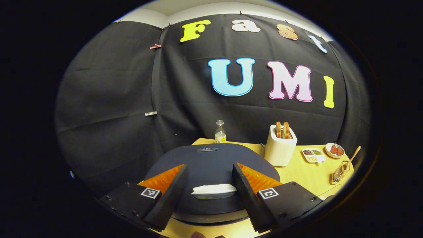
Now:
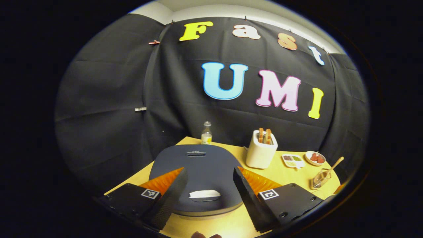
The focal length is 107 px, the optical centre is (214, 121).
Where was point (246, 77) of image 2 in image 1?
[254, 71]
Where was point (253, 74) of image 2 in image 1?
[262, 67]
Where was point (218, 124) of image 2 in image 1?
[232, 122]
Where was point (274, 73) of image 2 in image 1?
[283, 63]
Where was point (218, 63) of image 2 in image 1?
[224, 59]
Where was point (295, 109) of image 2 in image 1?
[310, 99]
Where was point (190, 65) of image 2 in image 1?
[195, 65]
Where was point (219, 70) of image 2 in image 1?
[226, 66]
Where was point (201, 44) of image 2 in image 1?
[203, 42]
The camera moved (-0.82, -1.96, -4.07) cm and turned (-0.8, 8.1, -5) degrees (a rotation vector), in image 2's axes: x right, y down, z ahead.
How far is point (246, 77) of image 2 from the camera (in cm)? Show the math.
In image 1: (254, 71)
Lens distortion: too large to triangulate
Depth by eye ~ 66.7 cm
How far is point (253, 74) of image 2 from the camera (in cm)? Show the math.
In image 1: (262, 67)
Lens distortion: too large to triangulate
Depth by eye ~ 65.0 cm
